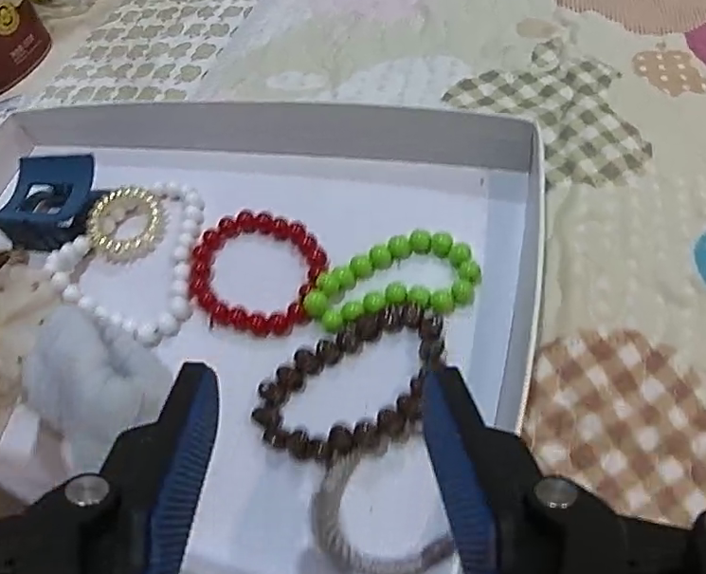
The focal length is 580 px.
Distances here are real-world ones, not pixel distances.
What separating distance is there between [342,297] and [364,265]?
1.6 centimetres

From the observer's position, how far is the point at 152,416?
189mm

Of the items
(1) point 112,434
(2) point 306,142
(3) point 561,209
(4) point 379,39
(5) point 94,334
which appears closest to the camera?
(1) point 112,434

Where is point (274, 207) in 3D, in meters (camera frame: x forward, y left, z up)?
(0.280, 0.038, 0.039)

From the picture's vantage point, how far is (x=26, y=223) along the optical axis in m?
0.272

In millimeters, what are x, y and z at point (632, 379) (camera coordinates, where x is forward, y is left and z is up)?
(203, -107, -37)

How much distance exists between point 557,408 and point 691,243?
0.101 metres

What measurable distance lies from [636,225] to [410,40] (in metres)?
0.187

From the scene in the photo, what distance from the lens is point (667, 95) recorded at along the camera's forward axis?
0.910ft

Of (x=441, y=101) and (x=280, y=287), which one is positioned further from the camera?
(x=441, y=101)

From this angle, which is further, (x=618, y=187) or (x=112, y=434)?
(x=618, y=187)

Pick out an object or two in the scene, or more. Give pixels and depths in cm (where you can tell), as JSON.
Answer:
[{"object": "white tray", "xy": [534, 247], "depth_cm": 21.3}, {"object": "red bead bracelet", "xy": [256, 275]}, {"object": "pale blue scrunchie", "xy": [90, 375], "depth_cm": 18.6}, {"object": "green bead bracelet", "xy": [396, 280]}, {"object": "brown bead bracelet", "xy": [353, 389]}, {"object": "patterned quilt", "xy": [671, 57], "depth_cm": 29.4}]

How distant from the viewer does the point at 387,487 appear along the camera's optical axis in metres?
0.198

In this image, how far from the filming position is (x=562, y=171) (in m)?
0.261

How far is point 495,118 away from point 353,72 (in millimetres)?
119

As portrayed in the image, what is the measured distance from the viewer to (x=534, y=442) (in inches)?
7.83

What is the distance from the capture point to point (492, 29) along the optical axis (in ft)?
1.093

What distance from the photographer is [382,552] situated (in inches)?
7.28
